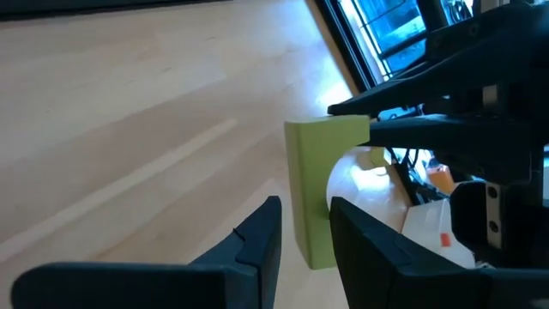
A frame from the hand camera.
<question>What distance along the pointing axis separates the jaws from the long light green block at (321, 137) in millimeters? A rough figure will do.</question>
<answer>~11 millimetres</answer>
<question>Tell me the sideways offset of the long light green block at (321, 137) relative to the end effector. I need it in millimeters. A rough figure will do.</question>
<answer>8 millimetres right</answer>
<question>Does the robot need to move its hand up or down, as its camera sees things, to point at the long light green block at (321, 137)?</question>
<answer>up</answer>
